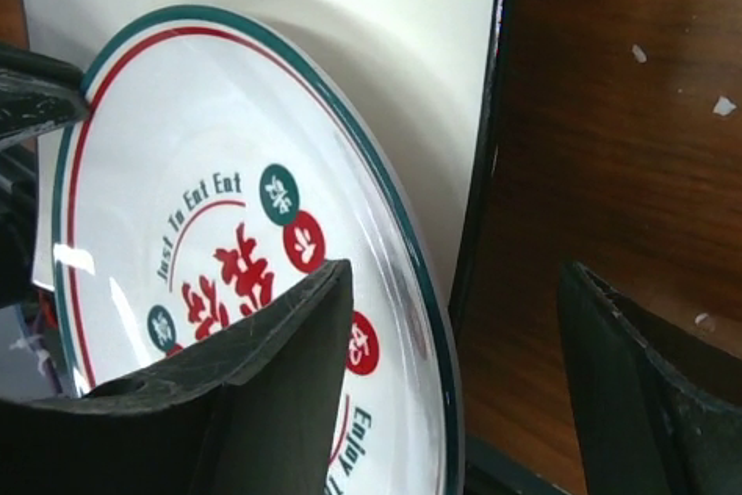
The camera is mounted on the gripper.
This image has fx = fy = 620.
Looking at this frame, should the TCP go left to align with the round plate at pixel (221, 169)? yes
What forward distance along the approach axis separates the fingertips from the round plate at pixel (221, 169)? about 4.6 cm
